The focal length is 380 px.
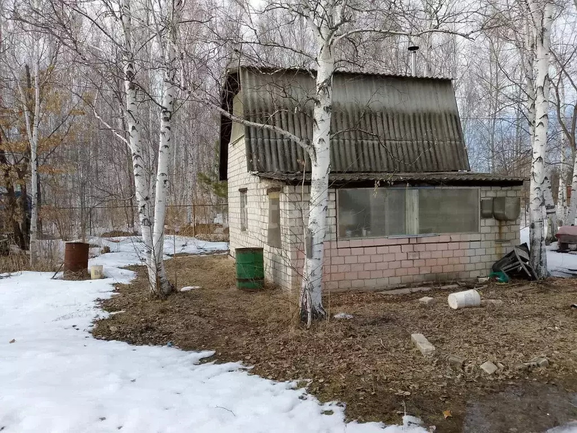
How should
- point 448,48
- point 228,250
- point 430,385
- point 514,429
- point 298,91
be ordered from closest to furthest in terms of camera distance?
point 514,429
point 430,385
point 298,91
point 228,250
point 448,48

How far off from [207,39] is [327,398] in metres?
5.08

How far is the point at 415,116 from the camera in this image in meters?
9.38

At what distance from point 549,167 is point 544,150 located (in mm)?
11324

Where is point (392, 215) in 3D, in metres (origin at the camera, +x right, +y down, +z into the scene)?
(2.09, -0.02, 7.63)

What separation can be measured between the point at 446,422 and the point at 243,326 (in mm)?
3133

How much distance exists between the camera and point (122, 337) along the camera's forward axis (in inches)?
199

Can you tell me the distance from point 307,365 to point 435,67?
18.4 m

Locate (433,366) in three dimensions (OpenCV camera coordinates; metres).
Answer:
(1.51, 1.56, 3.96)

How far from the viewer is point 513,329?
16.2ft

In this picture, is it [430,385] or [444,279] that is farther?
[444,279]

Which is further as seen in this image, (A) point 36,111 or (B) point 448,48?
(B) point 448,48

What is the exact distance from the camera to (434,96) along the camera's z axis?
967cm

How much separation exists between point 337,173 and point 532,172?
13.1 feet

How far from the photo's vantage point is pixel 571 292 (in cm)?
696

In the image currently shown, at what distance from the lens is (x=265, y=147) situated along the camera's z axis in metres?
8.00

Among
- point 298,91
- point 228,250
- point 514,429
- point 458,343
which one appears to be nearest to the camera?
point 514,429

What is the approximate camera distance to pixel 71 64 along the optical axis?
7477 mm

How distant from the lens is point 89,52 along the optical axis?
6.07m

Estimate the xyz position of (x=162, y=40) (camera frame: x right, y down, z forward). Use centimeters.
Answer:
(-209, -292, 631)

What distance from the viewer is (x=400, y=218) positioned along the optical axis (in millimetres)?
7695

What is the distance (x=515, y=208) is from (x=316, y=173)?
5.63 m
